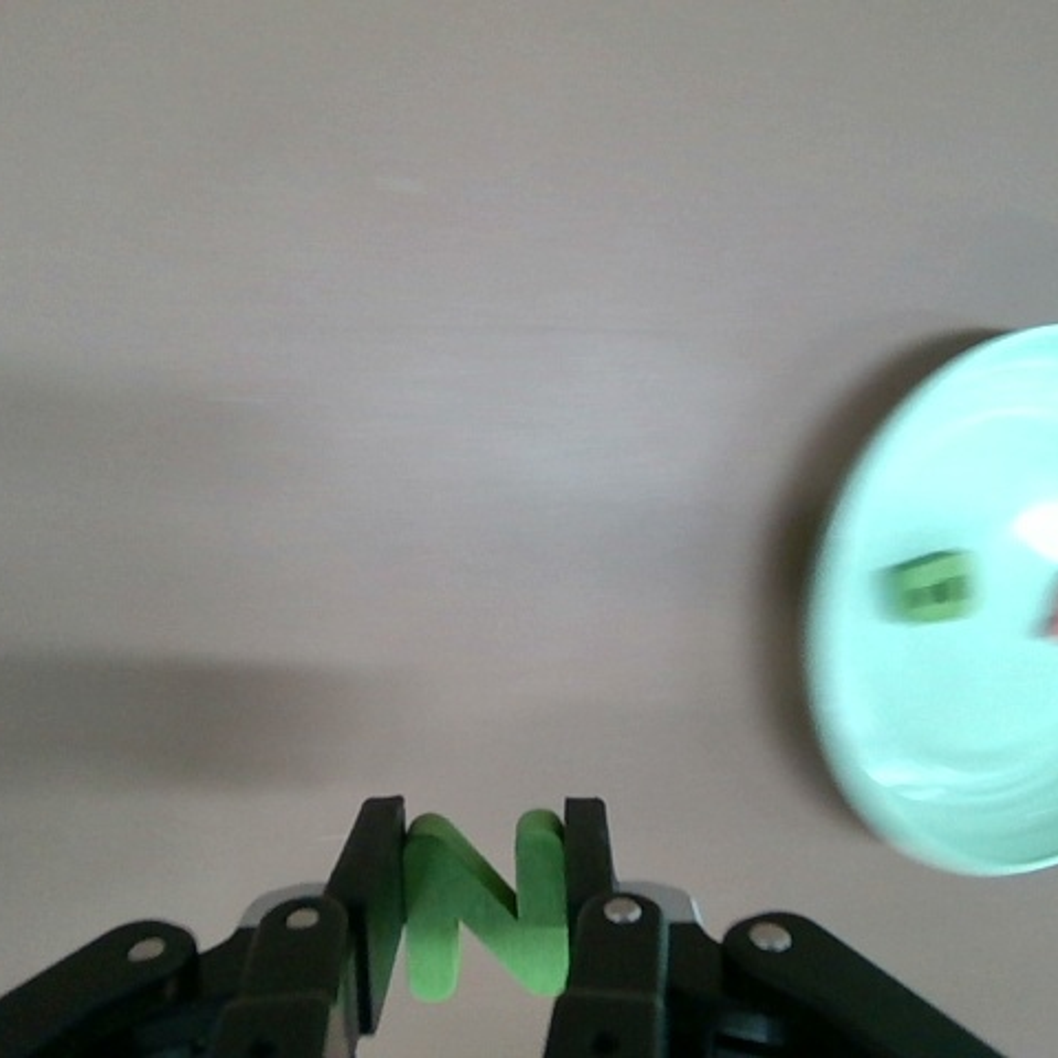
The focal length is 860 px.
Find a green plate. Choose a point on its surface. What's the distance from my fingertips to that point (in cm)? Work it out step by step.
Where the fingertips would meet: pixel (482, 843), depth ≈ 16.4 cm
Green plate: pixel (997, 743), depth ≈ 32.3 cm
Forward = object depth − fingertip depth = 32.3 − 16.4 = 15.9 cm
Right of the fingertips ≈ 18.6 cm
Down from the fingertips ≈ 2.1 cm
Straight-line distance = √(forward² + right² + down²) = √(15.9² + 18.6² + 2.1²) = 24.6 cm
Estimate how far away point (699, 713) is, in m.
0.287
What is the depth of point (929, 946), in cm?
33.1
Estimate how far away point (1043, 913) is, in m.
0.349
